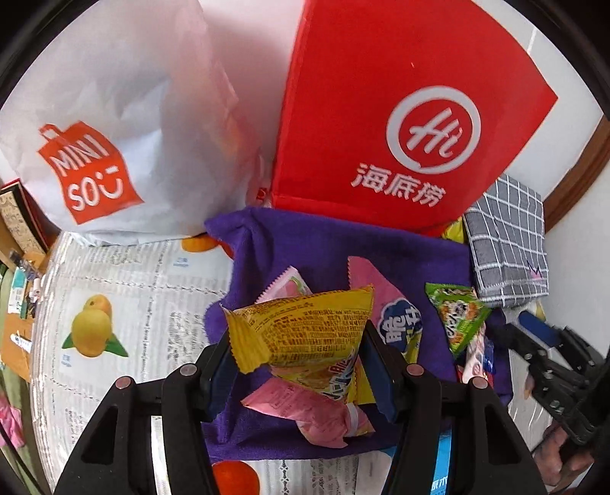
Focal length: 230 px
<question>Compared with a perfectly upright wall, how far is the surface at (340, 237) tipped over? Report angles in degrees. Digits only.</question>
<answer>30</answer>
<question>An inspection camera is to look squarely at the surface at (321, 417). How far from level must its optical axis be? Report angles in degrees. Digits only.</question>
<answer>77</answer>
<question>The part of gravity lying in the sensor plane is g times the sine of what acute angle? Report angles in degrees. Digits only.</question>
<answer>34</answer>
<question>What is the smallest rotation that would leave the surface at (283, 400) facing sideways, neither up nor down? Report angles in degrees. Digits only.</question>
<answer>58</answer>
